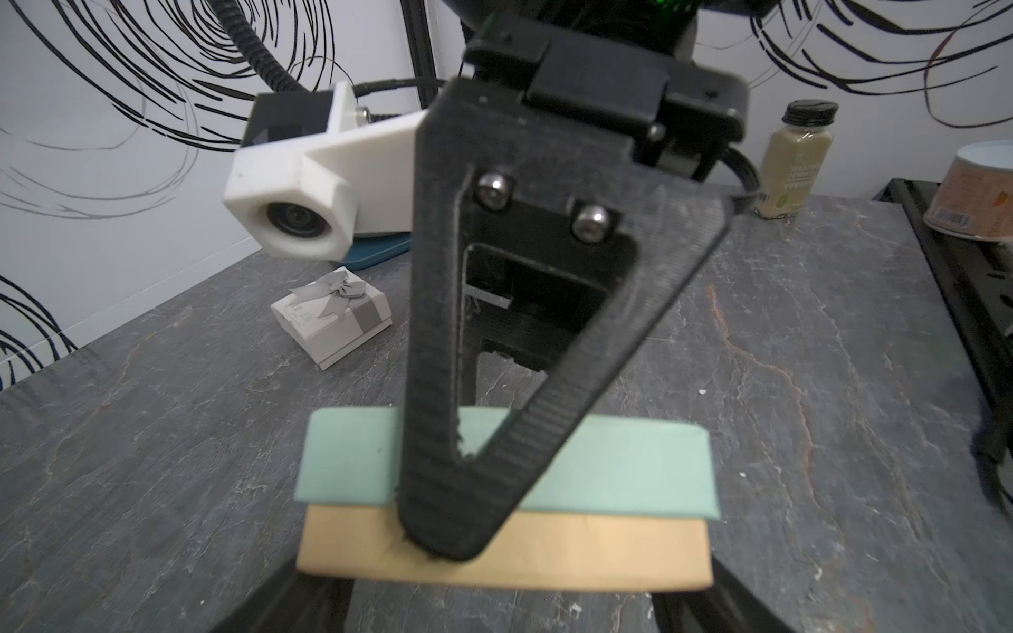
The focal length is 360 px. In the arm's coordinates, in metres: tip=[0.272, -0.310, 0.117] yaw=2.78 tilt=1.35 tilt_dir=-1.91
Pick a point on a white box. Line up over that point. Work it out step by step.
White box: pixel (332, 335)
Where the gripper would land: (503, 519)
Offset right in the image ≈ -0.154 m
Offset up in the image ≈ 0.183 m
Image right, in the arm's axes = (cos(yaw), sin(yaw)) = (cos(2.78), sin(2.78)) = (-0.935, 0.354)
Image up, in the arm's axes = (-sin(yaw), cos(yaw)) = (-0.354, -0.935)
Move = offset right × image right + offset up × image up = -0.154 × (-0.935, 0.354) + 0.183 × (-0.354, -0.935) = (0.079, -0.226) m
Target = tip + move = (0.272, -0.310) + (0.079, -0.226) = (0.351, -0.536) m
Distance to move = √(0.079² + (-0.226)²) = 0.239 m
Lined up already (within 0.02 m)? 0.239 ≥ 0.02, so no
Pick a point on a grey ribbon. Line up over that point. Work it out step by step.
Grey ribbon: pixel (346, 291)
Where the gripper would land: (503, 519)
Offset right in the image ≈ -0.149 m
Offset up in the image ≈ 0.223 m
Image right, in the arm's axes = (cos(yaw), sin(yaw)) = (cos(2.78), sin(2.78)) = (-0.935, 0.354)
Image up, in the arm's axes = (-sin(yaw), cos(yaw)) = (-0.354, -0.935)
Move = offset right × image right + offset up × image up = -0.149 × (-0.935, 0.354) + 0.223 × (-0.354, -0.935) = (0.060, -0.261) m
Target = tip + move = (0.272, -0.310) + (0.060, -0.261) = (0.332, -0.571) m
Distance to move = √(0.060² + (-0.261)²) = 0.268 m
Lined up already (within 0.02 m)? 0.268 ≥ 0.02, so no
